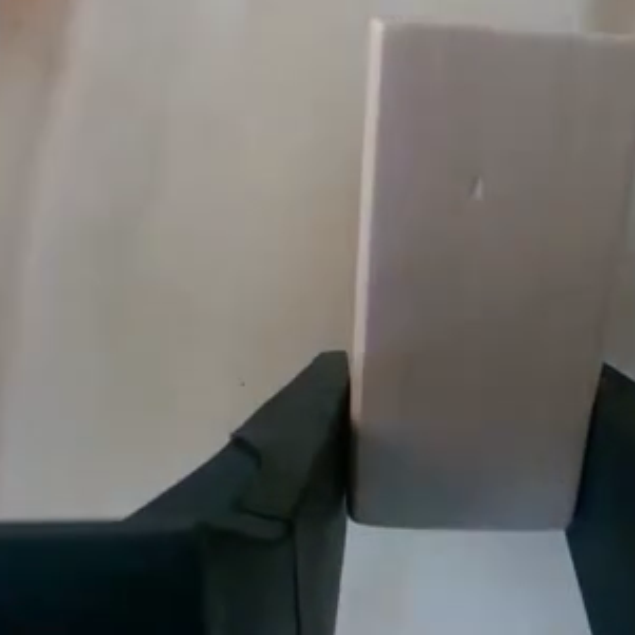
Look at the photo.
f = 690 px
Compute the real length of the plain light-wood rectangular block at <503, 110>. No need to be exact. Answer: 0.06 m
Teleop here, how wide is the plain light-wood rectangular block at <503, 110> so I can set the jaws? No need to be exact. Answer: 0.03 m
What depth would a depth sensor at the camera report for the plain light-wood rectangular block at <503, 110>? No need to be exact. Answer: 0.07 m
